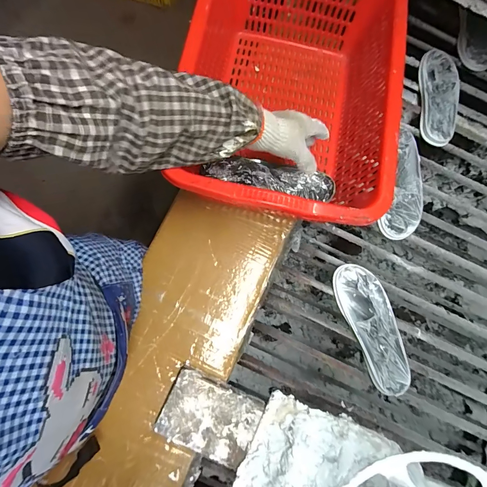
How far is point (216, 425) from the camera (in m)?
0.505
